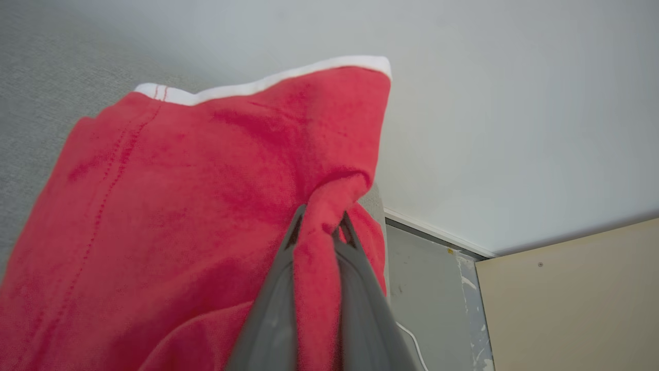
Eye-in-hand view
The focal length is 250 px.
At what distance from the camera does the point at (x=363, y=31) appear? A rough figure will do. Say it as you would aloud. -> thirty-two centimetres
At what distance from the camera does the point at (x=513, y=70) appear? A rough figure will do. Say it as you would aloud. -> thirty-four centimetres
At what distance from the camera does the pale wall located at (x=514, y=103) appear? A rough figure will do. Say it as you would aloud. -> thirty-eight centimetres
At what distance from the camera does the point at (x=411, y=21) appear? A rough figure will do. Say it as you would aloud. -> thirty-one centimetres
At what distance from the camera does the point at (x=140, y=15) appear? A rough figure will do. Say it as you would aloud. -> thirty-three centimetres
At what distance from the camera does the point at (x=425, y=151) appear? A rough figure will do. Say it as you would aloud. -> forty-seven centimetres
